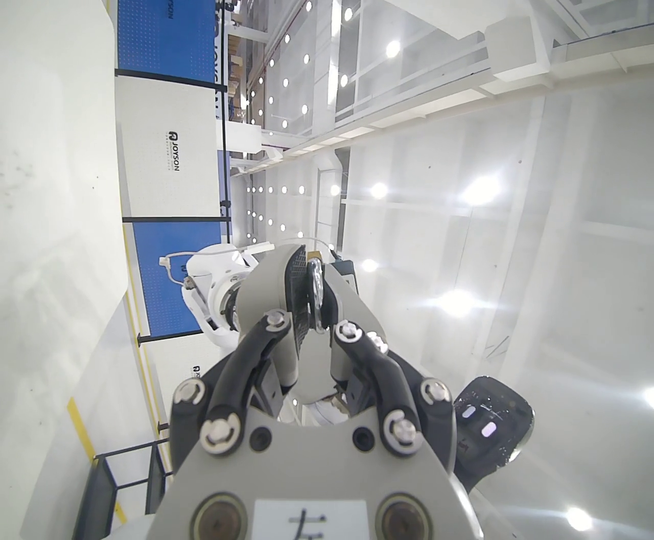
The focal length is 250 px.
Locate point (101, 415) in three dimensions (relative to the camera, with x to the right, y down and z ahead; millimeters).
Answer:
(-1802, 1201, 1899)

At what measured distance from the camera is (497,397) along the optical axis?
558 mm

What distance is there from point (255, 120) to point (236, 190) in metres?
3.959

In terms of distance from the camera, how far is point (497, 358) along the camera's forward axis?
6589mm

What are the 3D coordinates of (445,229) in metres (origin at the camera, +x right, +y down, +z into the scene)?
(3.764, -1.236, 7.168)

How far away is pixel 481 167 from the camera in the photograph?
6207 mm

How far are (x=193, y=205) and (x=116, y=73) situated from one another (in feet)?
4.743

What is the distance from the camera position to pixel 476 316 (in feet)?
22.205

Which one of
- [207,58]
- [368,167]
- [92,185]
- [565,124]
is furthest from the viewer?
[368,167]

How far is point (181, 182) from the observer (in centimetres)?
279.3

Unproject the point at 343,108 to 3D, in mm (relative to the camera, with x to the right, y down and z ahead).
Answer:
(1002, -6556, 9662)

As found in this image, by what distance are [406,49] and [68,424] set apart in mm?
10242

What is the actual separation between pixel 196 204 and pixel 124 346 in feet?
5.993

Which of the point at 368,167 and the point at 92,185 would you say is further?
the point at 368,167

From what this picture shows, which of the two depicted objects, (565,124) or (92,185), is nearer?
(92,185)

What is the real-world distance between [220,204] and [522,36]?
4.842 metres

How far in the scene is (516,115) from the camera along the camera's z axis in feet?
16.605

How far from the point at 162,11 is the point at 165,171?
1.544 meters

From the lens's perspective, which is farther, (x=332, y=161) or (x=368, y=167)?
(x=332, y=161)

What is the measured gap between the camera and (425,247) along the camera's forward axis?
7.662 m

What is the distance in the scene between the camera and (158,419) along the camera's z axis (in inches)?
151.78

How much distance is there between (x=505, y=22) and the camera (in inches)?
123.44

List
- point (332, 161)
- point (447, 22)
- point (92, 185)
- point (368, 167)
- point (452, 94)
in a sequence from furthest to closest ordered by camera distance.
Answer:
point (332, 161)
point (368, 167)
point (452, 94)
point (447, 22)
point (92, 185)
